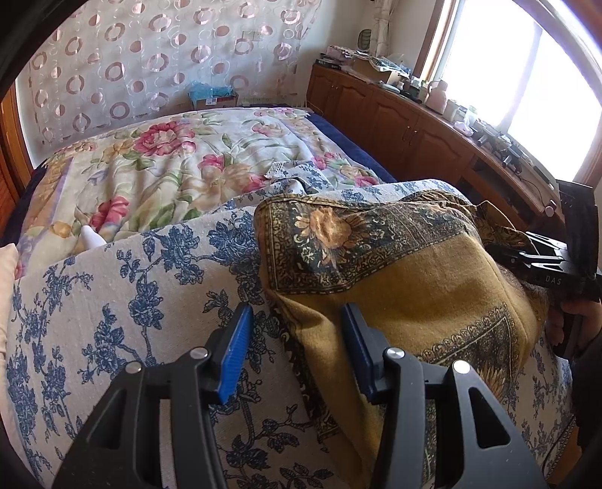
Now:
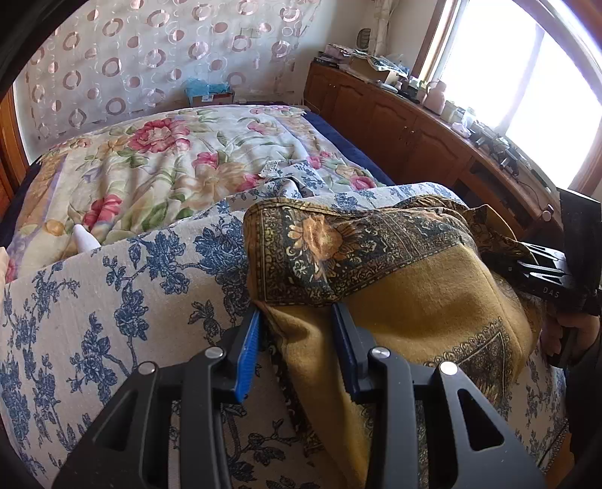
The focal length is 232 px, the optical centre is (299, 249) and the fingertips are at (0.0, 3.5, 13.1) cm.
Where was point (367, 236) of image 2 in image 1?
[375, 225]
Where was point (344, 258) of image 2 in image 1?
[353, 245]
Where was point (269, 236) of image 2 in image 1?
[276, 225]
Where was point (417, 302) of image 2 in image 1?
[424, 287]
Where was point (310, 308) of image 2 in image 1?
[321, 296]
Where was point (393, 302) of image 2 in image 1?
[399, 284]
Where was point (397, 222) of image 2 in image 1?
[403, 213]
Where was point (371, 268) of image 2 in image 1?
[381, 254]
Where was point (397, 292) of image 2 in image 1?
[405, 277]
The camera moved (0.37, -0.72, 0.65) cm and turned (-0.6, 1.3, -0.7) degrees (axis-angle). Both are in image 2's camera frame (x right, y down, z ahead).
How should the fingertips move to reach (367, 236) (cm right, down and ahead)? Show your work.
Match in image 1: (375, 225)
Lens distortion: too large to triangulate
Depth by eye ≈ 13.7 cm
Right of the camera ≈ 4.2 cm
Down from the camera ≈ -0.8 cm
From the fingertips = (right, down, depth) - fingertips = (4.2, -0.8, 13.7) - (0.0, 3.5, 13.1) = (4.2, -4.3, 0.6) cm
Between the fingers? no
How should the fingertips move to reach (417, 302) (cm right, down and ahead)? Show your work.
Match in image 1: (424, 287)
Lens distortion: large, but it mostly cancels out here
With the camera's turn undone = (424, 287) rotated by (0.6, -1.3, 0.7) degrees = (417, 286)
Shift in y = 286 - 302 = -16 px
Pixels from centre = 286 - 249 = 37 px
Depth = (focal length * move down - pixels from centre * move ahead) / shift = (232 * (-0.72) - 37 * 0.65) / (-16) = (-167.04 - 24.05) / (-16) = -191.09 / (-16) = 11.9 cm
Right of the camera ≈ 6.8 cm
Down from the camera ≈ 3.1 cm
From the fingertips = (right, down, depth) - fingertips = (6.8, 3.1, 11.9) - (0.0, 3.5, 13.1) = (6.8, -0.4, -1.2) cm
Between the fingers? no
